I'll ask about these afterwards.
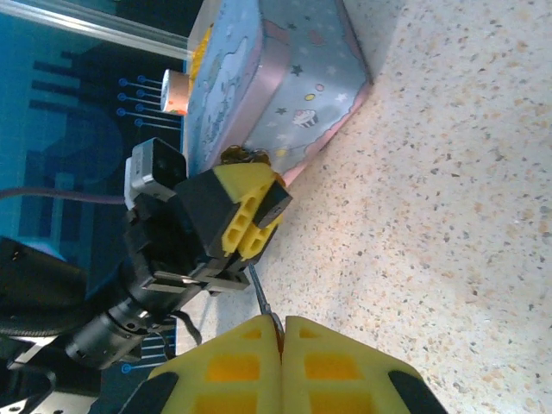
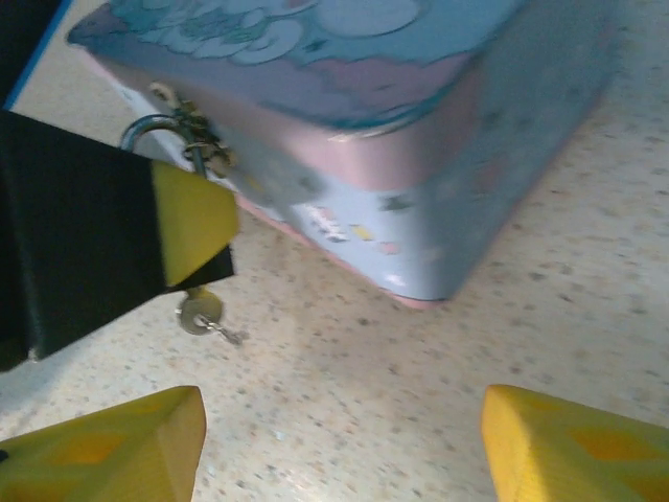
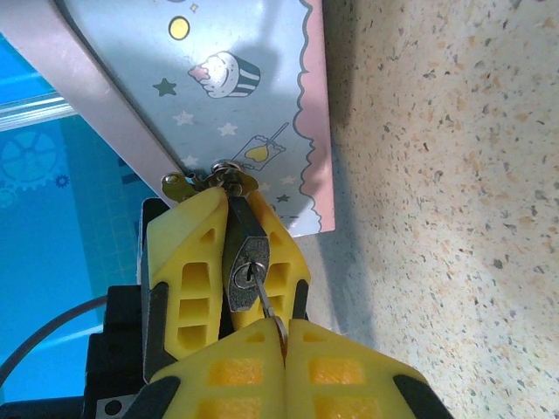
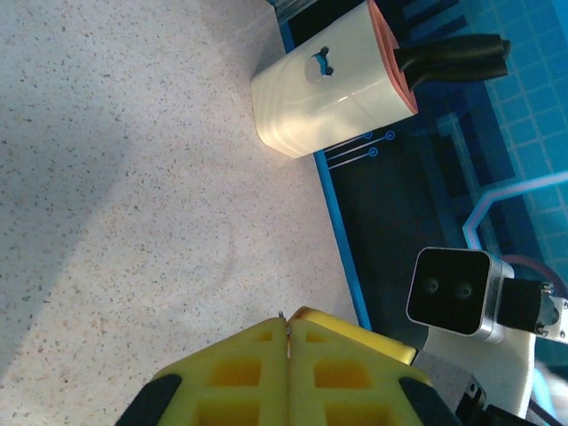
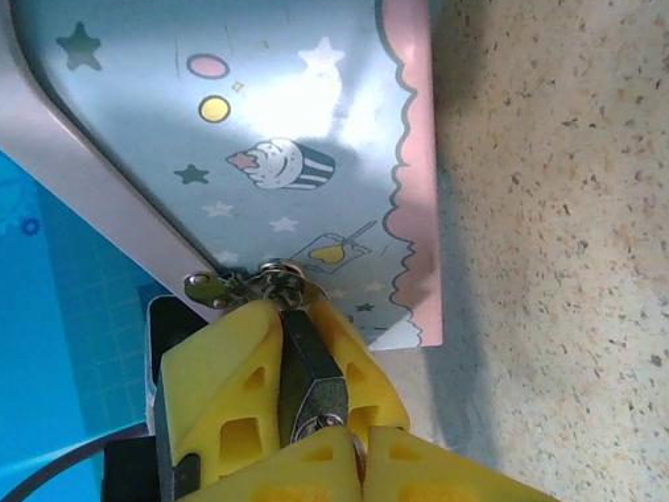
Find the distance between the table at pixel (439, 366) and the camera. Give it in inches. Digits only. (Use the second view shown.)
6.1
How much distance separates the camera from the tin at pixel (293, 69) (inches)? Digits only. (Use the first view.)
7.4
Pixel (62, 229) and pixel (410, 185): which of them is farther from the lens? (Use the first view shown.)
pixel (62, 229)
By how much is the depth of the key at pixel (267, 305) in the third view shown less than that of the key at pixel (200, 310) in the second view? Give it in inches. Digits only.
1.8
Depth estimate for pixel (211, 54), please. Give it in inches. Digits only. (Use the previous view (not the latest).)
18.5
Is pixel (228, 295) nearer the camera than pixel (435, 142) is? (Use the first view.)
No.
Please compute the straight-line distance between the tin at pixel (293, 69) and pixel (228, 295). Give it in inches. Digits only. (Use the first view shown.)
12.2
